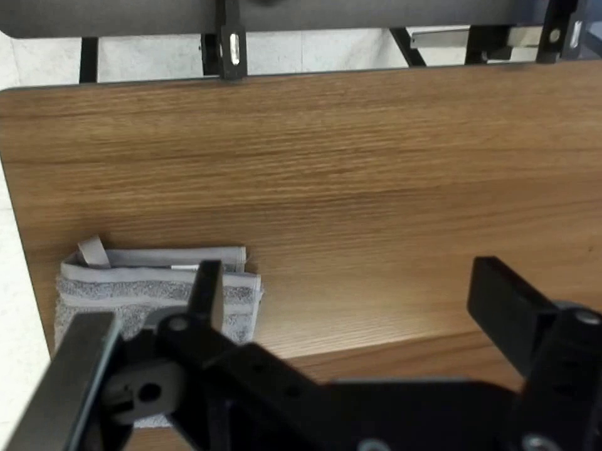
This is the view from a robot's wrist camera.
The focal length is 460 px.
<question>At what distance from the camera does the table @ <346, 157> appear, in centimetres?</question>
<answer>approximately 41.4 centimetres</answer>
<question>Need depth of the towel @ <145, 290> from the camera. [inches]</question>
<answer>approximately 15.6 inches</answer>
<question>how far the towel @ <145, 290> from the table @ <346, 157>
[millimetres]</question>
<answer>approximately 213 millimetres</answer>
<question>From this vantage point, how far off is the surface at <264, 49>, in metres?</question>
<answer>approximately 1.044 metres</answer>
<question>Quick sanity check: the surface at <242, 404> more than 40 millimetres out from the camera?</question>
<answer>yes</answer>
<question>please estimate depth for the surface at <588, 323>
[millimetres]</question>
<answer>approximately 118 millimetres</answer>
